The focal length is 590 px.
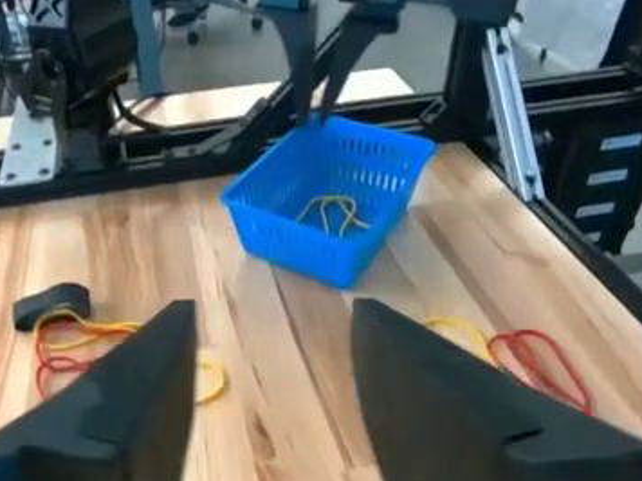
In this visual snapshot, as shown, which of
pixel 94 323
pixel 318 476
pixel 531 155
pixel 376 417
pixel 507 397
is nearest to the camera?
pixel 507 397

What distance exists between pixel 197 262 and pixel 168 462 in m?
0.384

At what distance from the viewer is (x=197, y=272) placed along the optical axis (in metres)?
0.441

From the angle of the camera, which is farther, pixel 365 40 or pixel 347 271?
pixel 347 271

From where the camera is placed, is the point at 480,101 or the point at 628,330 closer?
the point at 628,330

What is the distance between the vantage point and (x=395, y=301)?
42.9cm

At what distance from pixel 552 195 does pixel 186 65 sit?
2337 millimetres

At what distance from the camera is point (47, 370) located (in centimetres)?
36.2

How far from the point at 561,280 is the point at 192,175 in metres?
0.316

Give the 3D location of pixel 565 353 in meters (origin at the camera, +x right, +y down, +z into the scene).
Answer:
(0.152, 0.072, 0.399)

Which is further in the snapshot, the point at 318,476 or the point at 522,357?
the point at 522,357

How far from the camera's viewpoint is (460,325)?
0.414m

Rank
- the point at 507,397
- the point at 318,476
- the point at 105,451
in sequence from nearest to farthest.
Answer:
the point at 105,451
the point at 507,397
the point at 318,476

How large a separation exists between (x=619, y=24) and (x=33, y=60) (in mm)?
2443

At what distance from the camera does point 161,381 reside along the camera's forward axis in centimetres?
7.0

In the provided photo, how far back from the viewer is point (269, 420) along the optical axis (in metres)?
0.347

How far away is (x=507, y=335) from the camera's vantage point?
1.336 feet

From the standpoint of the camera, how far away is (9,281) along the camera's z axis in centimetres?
42.2

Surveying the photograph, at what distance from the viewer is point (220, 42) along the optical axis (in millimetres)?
2913

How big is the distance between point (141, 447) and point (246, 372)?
32.0cm

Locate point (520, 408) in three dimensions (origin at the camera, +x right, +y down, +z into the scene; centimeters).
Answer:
(2.2, 1.9, 7.0)

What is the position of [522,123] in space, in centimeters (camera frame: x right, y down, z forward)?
(17.0, -10.2, 53.6)

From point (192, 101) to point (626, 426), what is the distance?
0.494 meters
